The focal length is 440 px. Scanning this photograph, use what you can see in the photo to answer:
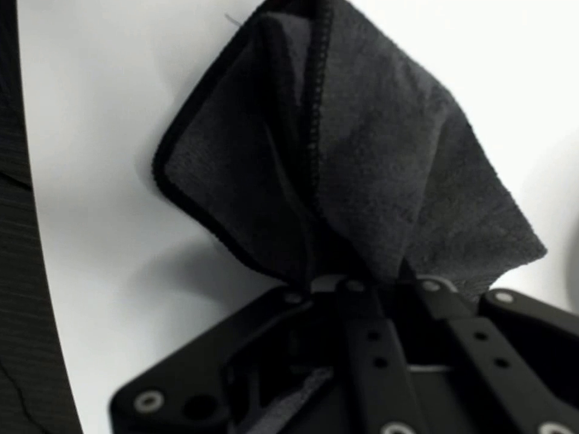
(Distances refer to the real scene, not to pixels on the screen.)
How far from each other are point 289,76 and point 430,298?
0.081 metres

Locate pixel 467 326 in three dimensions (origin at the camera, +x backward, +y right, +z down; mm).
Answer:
(-102, 41, 25)

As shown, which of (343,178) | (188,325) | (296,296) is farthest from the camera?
(188,325)

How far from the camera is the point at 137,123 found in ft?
0.644

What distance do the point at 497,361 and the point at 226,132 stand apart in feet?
0.385

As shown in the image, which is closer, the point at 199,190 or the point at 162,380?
the point at 162,380

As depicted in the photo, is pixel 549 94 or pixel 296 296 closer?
pixel 296 296

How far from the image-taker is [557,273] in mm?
223

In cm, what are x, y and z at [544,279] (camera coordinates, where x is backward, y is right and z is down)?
(-22.4, 12.8, 3.1)

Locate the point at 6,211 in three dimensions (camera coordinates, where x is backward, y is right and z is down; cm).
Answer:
(-102.2, -65.9, -1.3)

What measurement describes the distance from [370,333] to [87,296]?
0.176 m

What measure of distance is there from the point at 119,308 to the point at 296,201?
4.97 inches

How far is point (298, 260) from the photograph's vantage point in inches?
6.49

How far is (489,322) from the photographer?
0.337ft

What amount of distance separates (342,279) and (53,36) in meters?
0.157

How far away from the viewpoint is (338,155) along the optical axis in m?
0.142

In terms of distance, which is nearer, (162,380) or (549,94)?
(162,380)

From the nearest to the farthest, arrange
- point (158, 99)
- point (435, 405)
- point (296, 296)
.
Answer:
point (435, 405), point (296, 296), point (158, 99)

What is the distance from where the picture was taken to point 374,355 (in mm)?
91

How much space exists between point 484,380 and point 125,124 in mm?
173

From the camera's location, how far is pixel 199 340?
102 mm

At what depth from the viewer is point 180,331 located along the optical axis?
0.749 feet

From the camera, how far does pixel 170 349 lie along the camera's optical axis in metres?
0.231
